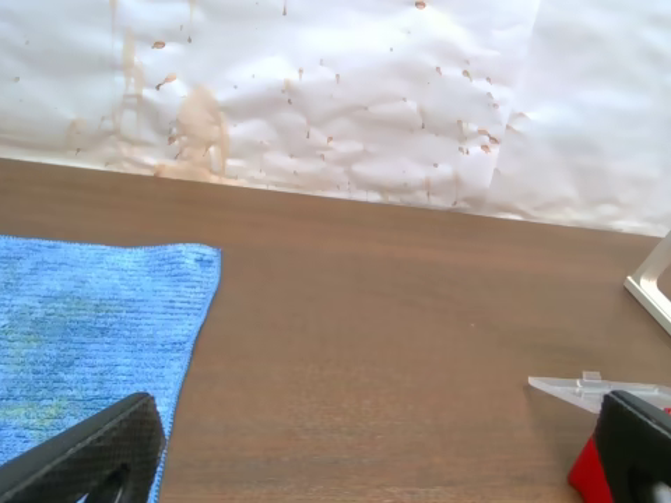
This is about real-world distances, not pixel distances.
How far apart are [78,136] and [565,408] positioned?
24.88 inches

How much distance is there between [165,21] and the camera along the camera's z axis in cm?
54.3

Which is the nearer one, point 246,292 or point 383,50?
point 246,292

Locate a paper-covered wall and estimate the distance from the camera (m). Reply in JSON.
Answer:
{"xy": [351, 98], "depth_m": 0.585}

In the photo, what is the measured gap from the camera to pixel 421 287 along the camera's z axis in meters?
0.47

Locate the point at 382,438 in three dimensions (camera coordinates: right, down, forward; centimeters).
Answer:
(3.2, 12.6, 30.3)

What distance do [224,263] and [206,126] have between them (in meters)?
0.23

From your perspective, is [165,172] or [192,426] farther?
[165,172]

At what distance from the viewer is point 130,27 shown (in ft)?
1.79

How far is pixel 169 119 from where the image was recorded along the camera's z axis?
59.5 cm

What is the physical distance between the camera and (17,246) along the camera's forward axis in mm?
434

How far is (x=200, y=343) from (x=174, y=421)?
74mm

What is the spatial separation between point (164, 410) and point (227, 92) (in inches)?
16.35

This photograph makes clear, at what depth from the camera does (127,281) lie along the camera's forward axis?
410 mm

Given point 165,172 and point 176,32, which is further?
point 165,172

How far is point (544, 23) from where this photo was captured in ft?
1.80

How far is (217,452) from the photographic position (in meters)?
0.28

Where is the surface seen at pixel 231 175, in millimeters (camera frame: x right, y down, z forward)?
(-141, -104, 632)
